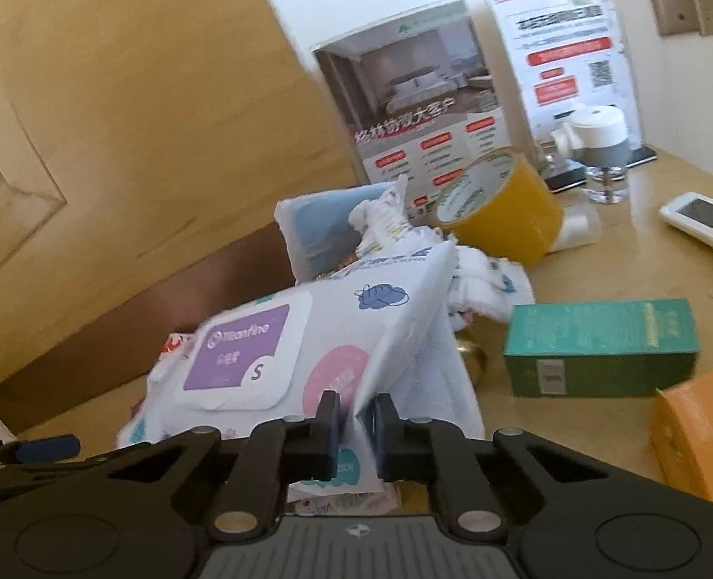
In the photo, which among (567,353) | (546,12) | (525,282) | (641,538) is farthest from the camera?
(546,12)

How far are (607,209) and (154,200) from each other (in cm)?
41.2

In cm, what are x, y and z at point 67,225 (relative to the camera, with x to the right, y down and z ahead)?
(-28.0, -6.4, 32.7)

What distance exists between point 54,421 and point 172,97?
18.45 inches

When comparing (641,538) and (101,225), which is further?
(101,225)

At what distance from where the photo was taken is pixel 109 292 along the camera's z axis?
370 millimetres

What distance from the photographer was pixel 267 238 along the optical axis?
364mm

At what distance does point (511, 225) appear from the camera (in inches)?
10.52

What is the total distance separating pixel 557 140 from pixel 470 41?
0.394 feet

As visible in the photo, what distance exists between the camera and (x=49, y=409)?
1.471ft

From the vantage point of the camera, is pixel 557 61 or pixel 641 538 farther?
pixel 557 61

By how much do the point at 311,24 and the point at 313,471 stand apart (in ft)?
1.19

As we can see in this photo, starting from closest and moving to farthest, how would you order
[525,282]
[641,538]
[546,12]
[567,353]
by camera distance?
1. [641,538]
2. [567,353]
3. [525,282]
4. [546,12]

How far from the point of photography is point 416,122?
1.183 ft

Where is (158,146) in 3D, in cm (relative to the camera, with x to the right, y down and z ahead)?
(-16.7, -12.2, 30.6)

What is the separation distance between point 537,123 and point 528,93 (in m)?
0.03

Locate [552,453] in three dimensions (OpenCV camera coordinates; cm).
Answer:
(4.1, 3.4, 7.4)

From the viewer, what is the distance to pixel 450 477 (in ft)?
0.23

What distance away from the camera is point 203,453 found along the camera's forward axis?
0.08 meters

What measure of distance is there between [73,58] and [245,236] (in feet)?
0.77

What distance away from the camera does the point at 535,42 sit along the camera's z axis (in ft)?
1.05

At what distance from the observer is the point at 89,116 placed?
11.05 inches

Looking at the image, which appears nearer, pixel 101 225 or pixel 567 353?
pixel 567 353
